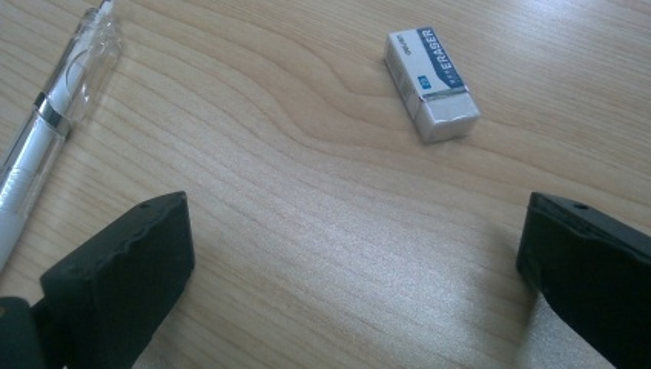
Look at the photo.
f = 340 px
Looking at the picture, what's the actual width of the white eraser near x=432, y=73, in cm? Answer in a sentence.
I'd put it at 2.0 centimeters.
